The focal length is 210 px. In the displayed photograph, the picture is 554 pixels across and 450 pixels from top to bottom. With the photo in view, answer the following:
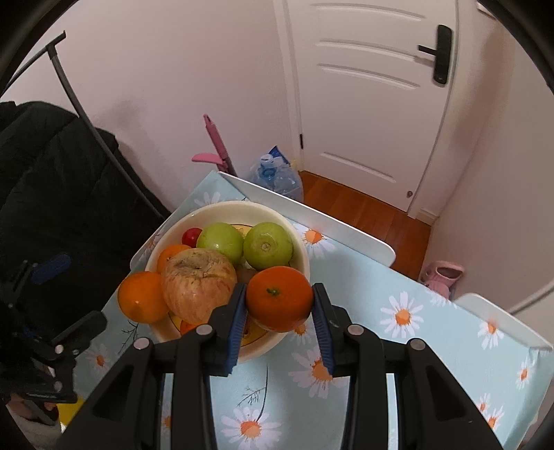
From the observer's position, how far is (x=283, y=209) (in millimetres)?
273

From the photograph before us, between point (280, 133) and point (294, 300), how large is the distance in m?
1.206

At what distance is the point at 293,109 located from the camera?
41.38 inches

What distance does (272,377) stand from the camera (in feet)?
0.593

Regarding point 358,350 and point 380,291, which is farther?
point 380,291

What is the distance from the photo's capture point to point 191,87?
1.872 ft

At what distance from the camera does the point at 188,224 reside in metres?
0.269

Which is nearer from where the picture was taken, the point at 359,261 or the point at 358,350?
the point at 358,350

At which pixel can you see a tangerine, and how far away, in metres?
(279, 301), 0.097 metres

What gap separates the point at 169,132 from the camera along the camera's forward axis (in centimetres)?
60.5

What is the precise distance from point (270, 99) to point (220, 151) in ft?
2.319

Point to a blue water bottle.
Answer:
[277, 177]

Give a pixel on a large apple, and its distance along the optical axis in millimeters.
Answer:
(199,284), 151 millimeters

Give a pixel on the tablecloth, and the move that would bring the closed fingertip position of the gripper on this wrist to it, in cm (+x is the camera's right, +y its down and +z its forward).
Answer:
[416, 329], offset (15.2, 6.6, 5.2)

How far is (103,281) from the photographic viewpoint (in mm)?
325

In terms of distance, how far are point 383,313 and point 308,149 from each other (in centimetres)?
123.8

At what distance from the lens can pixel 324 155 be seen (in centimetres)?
122.4

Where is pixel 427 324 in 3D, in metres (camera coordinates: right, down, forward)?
(0.169, 0.100, 0.180)

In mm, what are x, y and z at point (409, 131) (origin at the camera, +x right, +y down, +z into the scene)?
(612, -486, 763)

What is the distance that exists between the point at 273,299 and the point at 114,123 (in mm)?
680

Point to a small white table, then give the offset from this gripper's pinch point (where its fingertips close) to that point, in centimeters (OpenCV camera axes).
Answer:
(312,211), offset (3.9, -6.5, 11.4)

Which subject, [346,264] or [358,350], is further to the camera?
[346,264]

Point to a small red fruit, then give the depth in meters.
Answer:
(191, 236), 0.250 meters
